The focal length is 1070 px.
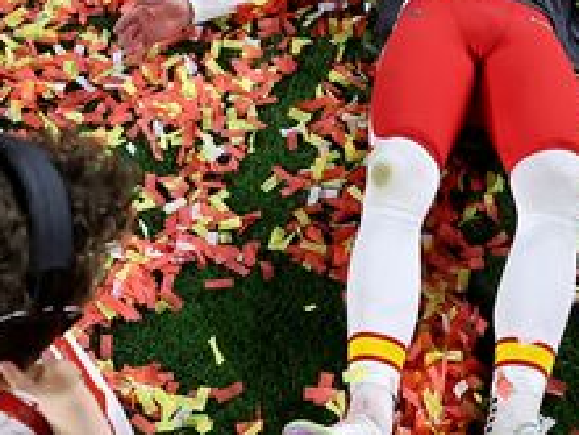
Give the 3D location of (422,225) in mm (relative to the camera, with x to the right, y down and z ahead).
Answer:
(553, 33, 4384)

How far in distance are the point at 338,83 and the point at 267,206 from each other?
0.85m

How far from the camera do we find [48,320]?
2046 millimetres

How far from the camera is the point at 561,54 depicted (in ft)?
14.8

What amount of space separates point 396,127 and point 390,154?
14cm

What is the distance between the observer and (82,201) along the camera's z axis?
213cm

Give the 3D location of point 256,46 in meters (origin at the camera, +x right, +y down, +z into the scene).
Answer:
(-0.15, -0.84, 5.38)

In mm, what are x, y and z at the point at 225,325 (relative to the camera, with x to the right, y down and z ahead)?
(-243, 428, 4291)

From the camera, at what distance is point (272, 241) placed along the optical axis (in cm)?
457

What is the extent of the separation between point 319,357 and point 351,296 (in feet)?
1.28

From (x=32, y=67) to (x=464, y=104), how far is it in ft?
6.97

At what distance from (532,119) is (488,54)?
1.40ft

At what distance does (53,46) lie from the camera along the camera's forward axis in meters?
5.38

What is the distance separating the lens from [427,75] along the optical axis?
4.30 m

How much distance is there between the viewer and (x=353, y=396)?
3677 mm

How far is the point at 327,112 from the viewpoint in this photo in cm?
509

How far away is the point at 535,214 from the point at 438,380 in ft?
2.41

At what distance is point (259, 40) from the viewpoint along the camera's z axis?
5.43 m
